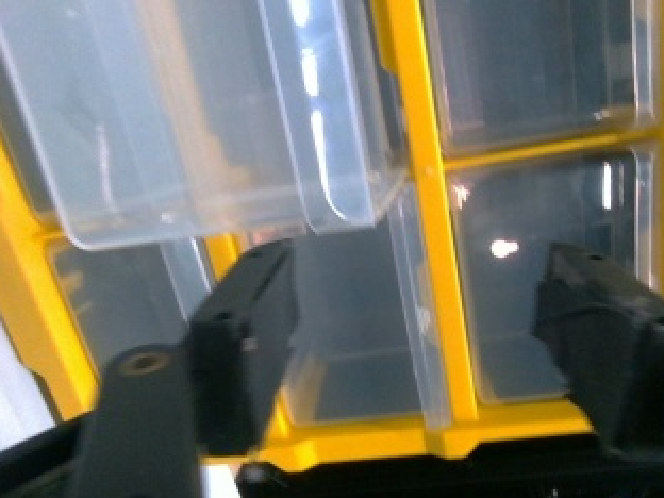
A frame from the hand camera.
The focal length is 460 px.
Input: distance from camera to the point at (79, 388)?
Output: Approximately 24.2 centimetres.
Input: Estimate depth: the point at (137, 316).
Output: Approximately 23.2 centimetres.
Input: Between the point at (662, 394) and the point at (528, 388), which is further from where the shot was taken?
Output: The point at (528, 388).
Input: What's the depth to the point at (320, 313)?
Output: Approximately 21.7 centimetres.
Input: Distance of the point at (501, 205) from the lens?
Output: Approximately 19.2 centimetres.
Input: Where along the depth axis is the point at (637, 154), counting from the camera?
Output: Approximately 17.1 centimetres.
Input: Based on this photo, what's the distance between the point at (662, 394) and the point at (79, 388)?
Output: Approximately 25.3 centimetres.
